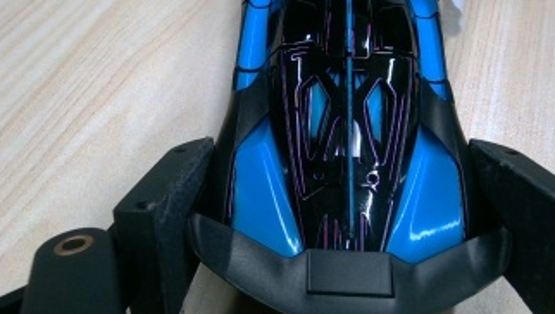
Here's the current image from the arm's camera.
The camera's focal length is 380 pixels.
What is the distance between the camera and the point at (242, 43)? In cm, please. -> 9.8cm
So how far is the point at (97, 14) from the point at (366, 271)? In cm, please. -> 14.1cm
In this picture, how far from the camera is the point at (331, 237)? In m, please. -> 0.071m
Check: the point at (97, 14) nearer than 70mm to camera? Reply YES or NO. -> NO
